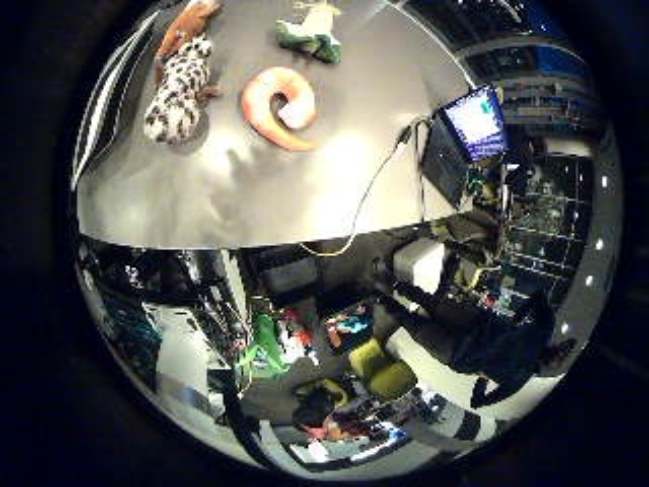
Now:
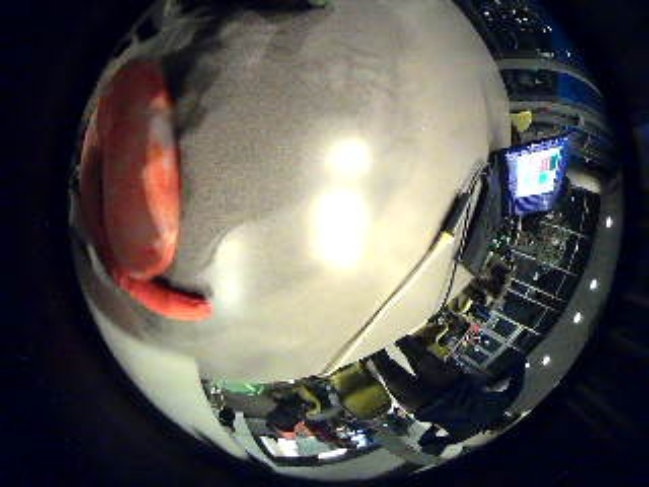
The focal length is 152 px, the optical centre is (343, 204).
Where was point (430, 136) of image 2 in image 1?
[381, 102]
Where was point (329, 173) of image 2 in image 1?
[346, 110]
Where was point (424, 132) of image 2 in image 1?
[378, 100]
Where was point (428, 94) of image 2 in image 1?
[378, 86]
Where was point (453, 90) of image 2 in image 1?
[394, 81]
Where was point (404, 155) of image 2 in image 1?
[370, 107]
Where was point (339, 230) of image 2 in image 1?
[351, 127]
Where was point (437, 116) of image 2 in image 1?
[383, 94]
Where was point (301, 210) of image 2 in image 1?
[340, 119]
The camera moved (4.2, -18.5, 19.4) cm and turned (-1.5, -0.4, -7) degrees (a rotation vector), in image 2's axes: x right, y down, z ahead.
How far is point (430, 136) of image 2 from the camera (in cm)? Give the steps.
Same point in image 1: (381, 102)
Lens distortion: too large to triangulate
Depth by eye: about 13.0 cm
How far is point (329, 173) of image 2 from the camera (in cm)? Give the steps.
Same point in image 1: (346, 110)
Lens distortion: too large to triangulate
Depth by eye: about 9.2 cm
